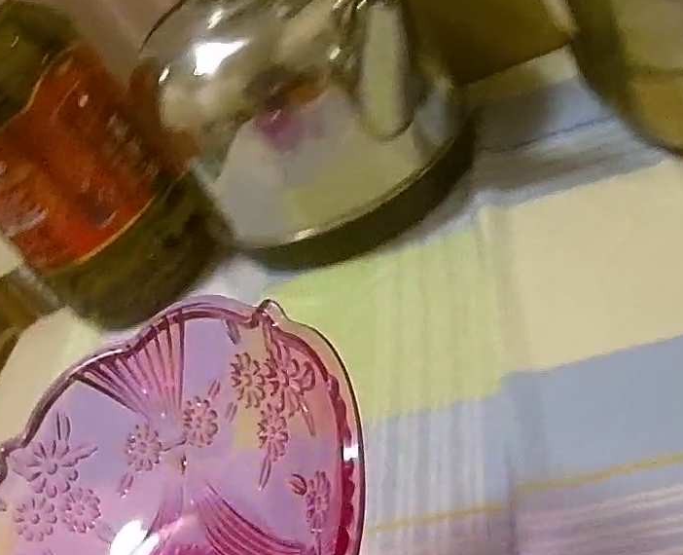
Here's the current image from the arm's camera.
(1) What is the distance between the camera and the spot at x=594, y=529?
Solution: 11.3 in
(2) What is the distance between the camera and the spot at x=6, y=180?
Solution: 20.0 in
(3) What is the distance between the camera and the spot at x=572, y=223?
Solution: 17.3 in
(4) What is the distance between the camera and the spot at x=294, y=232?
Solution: 20.5 in
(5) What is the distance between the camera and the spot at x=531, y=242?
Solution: 17.5 in
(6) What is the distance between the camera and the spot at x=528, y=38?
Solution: 23.7 in
